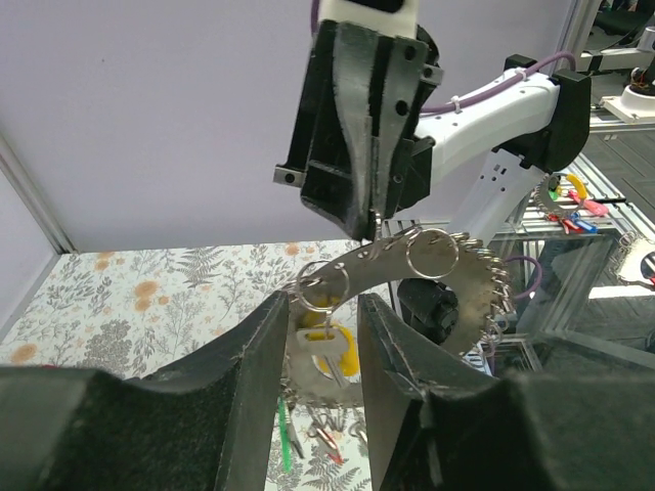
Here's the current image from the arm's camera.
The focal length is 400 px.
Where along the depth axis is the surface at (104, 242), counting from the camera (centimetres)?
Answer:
92.0 cm
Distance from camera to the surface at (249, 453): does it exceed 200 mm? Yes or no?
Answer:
no
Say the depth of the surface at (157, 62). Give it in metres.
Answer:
0.666 m
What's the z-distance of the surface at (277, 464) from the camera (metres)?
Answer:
0.532 m
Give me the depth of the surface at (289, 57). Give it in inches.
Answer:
26.3 in
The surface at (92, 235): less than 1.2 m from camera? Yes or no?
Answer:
yes
